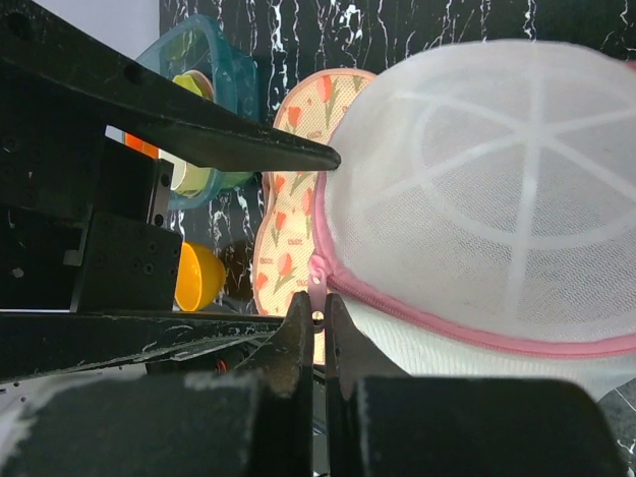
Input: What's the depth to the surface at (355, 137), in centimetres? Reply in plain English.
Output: Somewhere near 17.3 cm.
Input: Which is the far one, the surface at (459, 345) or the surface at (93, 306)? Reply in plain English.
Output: The surface at (93, 306), it's more distant.
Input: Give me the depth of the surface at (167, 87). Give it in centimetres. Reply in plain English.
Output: Looks like 14.1 cm.
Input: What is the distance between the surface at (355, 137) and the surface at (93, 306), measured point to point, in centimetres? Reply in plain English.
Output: ~12.6 cm
